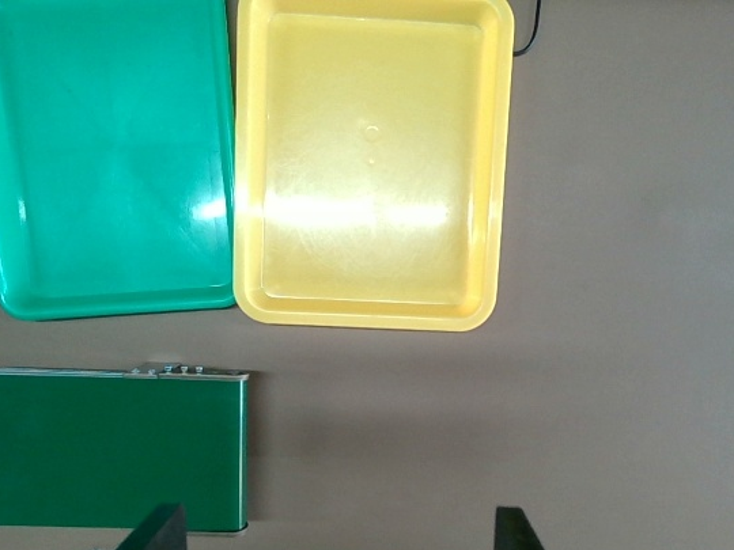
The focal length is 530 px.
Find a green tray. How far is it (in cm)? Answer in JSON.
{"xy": [106, 292], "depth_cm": 54.6}
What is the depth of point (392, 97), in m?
0.533
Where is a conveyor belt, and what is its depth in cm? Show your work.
Pixel: (93, 448)
Edges: (94, 527), (95, 371)
Apparent span = √((95 − 94)² + (527 − 371)²) = 156 px
Real span ≈ 15.3 cm
Distance from the camera = focal length × real span / apparent span = 530 × 15.3 / 156 = 52.0 cm
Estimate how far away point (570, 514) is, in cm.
59.1
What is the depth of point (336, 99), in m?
0.532
